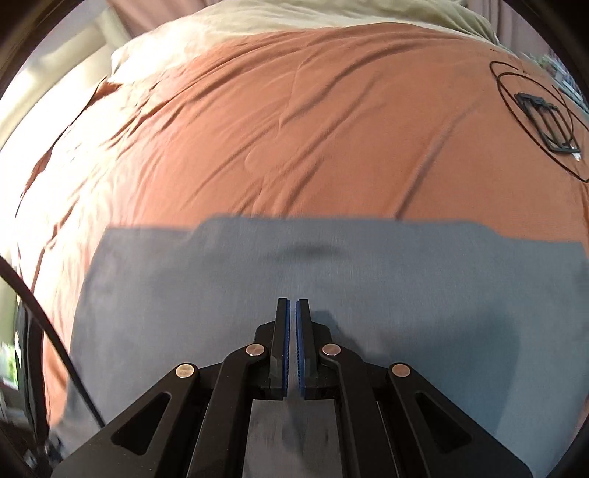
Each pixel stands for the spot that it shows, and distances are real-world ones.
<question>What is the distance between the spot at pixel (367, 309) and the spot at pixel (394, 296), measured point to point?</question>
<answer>1.8 cm.</answer>
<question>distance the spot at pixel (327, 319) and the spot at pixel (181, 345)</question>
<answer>10.4 cm.</answer>
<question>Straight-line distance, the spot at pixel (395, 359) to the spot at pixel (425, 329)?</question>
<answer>2.5 cm.</answer>
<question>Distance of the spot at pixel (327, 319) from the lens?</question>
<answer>12.7 cm.</answer>
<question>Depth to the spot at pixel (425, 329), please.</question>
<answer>10.9 cm.</answer>
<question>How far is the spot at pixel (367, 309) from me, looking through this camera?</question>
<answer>12.4 cm.</answer>
